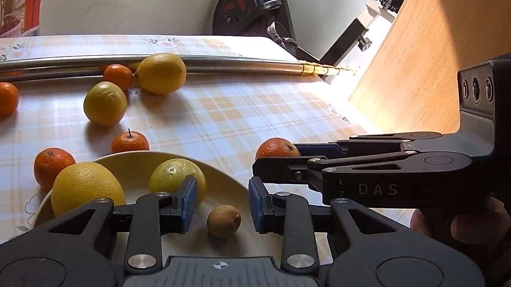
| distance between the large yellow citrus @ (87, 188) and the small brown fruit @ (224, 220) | 104 mm |
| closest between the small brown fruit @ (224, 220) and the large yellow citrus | The large yellow citrus |
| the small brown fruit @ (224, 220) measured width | 27 mm |
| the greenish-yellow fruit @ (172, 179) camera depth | 196 mm |
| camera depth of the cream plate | 239 mm |
